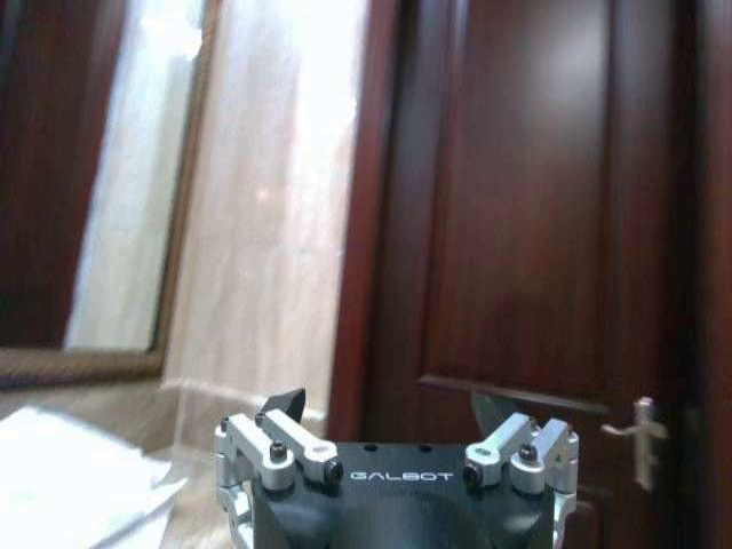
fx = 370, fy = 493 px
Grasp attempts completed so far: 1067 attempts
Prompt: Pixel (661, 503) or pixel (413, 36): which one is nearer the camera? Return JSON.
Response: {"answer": "pixel (661, 503)"}

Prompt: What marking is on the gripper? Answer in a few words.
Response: The word GALBOT

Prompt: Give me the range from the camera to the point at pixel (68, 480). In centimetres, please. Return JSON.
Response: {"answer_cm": 52.9}

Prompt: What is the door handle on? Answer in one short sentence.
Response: The handle is on the dark reddish-brown door.

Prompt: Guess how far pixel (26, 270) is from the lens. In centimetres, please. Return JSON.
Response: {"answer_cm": 112.3}

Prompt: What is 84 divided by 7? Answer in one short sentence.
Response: 84 divided by 7 is 12.

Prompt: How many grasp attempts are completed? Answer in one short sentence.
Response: 1067 grasp attempts have been completed.

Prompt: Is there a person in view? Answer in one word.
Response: No

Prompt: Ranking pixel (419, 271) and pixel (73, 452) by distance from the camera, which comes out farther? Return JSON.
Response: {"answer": "pixel (419, 271)"}

